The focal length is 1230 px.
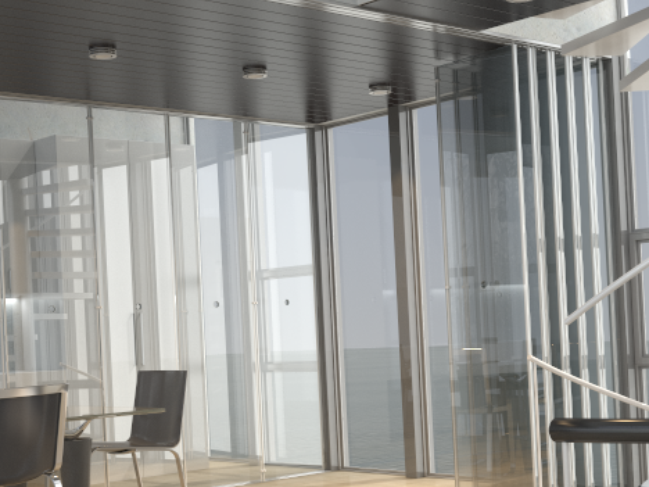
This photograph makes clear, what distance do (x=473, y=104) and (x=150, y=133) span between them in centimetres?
248

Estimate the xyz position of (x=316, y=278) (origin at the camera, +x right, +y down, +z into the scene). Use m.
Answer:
(-0.06, 0.27, 9.60)

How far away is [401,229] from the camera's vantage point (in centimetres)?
892

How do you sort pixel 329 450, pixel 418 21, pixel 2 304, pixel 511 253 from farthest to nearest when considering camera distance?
pixel 329 450, pixel 2 304, pixel 511 253, pixel 418 21

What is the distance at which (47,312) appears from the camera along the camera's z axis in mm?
7944

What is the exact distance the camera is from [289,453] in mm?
9198

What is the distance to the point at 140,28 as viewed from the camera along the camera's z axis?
20.9 feet

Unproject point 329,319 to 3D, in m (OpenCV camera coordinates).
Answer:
(0.04, 0.60, 9.57)

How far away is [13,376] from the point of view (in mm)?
7763

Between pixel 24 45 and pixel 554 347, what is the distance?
11.2ft

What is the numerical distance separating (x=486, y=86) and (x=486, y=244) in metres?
0.92

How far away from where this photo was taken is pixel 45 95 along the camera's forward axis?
26.1 feet

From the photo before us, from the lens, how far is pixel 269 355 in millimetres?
9132

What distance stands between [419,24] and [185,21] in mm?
1225

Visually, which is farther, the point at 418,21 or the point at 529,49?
the point at 529,49

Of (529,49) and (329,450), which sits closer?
(529,49)

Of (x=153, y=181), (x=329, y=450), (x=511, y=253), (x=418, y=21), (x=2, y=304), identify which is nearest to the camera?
(x=418, y=21)

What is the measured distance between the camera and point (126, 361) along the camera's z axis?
8300 mm

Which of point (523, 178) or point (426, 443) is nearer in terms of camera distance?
point (523, 178)

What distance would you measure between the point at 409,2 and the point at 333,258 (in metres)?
3.74

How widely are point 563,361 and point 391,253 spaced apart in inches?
90.4

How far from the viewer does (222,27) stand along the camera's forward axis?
6438 mm

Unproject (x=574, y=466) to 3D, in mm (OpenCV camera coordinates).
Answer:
(1462, 1304, 7118)
